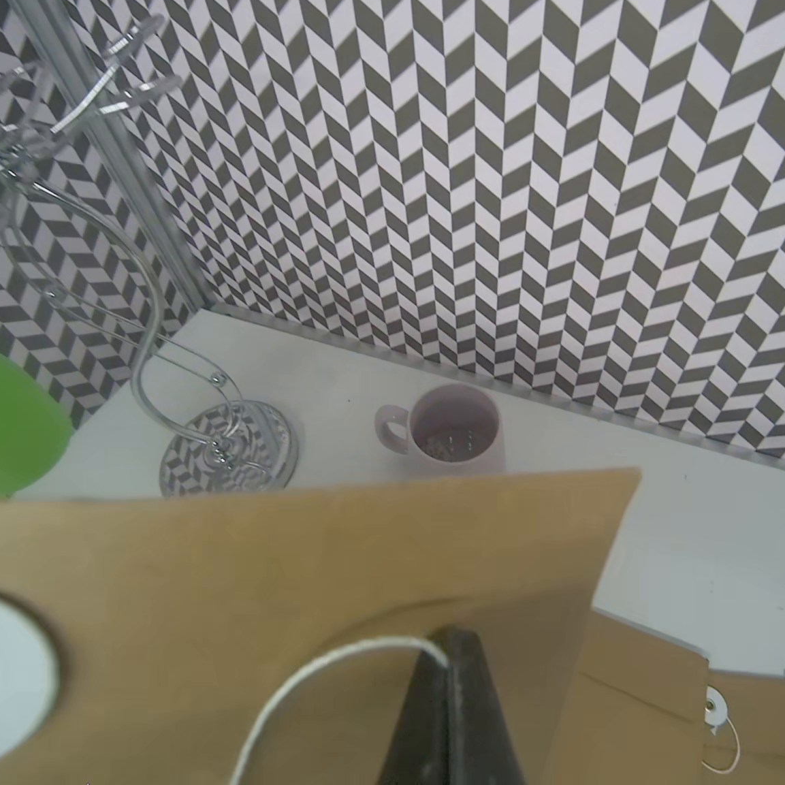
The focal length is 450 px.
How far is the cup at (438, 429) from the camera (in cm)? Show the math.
Physical size ≈ 13.6 cm
Opposite edges: (376, 434), (500, 426)
Size in pixels = √((500 - 376)² + (434 - 426)²) = 124 px
Depth = focal length · physical size / size in pixels = 450 · 13.6 / 124 = 49.4 cm
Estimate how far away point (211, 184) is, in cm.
56.1
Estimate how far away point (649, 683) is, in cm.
36.1
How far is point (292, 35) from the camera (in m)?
0.390
